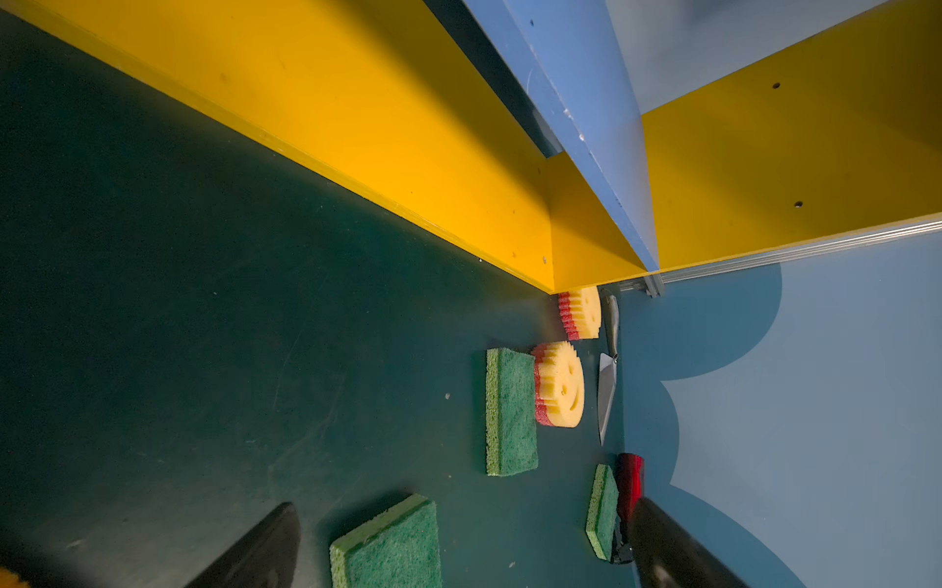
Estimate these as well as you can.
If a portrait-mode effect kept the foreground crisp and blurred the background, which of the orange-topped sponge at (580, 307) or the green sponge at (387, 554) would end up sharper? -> The green sponge
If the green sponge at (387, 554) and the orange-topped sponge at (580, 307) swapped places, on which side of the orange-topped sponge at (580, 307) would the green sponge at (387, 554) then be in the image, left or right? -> Right
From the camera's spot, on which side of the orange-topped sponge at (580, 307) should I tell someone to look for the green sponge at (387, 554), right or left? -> Left
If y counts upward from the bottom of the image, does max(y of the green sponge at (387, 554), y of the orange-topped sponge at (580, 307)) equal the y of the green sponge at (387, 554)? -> No
